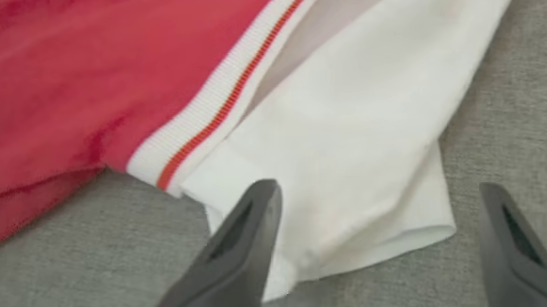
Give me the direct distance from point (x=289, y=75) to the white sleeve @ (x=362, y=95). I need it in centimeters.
2.2 cm.
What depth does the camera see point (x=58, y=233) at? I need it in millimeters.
183 mm.
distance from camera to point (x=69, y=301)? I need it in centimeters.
17.1 cm.
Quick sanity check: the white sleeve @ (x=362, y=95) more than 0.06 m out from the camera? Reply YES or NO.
YES.
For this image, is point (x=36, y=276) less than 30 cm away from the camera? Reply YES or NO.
YES.
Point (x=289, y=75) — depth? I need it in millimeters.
143 mm.
